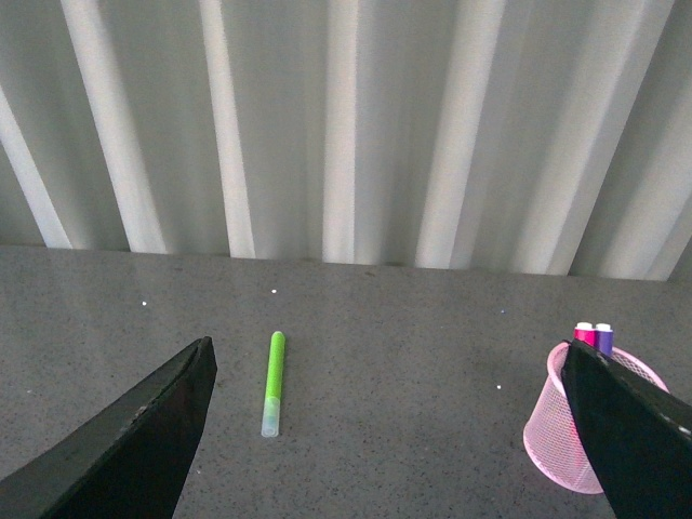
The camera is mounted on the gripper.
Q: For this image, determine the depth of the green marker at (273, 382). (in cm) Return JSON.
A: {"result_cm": 44.2}
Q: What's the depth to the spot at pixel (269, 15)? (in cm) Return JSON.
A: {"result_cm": 50.0}
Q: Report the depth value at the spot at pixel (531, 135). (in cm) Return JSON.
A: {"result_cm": 59.9}
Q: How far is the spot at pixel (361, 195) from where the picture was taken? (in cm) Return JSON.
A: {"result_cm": 59.6}
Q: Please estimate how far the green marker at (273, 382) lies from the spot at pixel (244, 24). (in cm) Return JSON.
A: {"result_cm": 40.2}
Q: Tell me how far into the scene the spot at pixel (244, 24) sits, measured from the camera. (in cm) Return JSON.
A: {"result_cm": 49.1}
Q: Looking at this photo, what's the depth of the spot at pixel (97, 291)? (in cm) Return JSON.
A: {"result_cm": 58.2}
